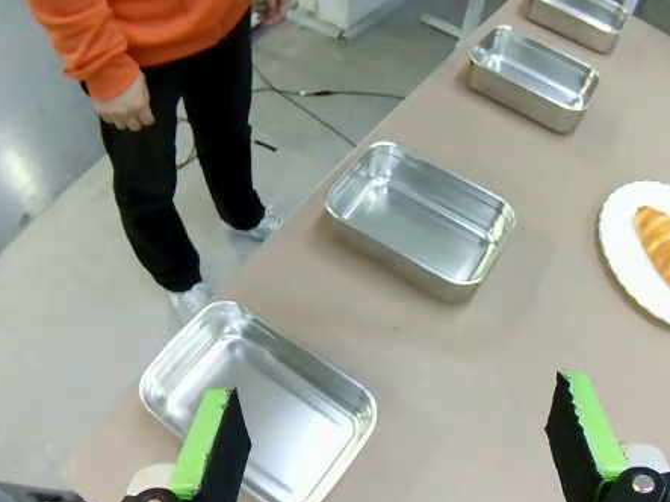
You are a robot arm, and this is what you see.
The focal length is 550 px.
[INFO] distance from camera to the spot at pixel x=67, y=360: 1428 mm.
[INFO] depth to the spot at pixel x=431, y=446: 474 mm.
[INFO] shallower of the spot at pixel x=442, y=387 and the spot at pixel x=68, y=380: The spot at pixel x=442, y=387.
[INFO] the spot at pixel x=24, y=477 depth: 1239 mm.
[INFO] viewer distance to the spot at pixel x=436, y=460: 467 mm.
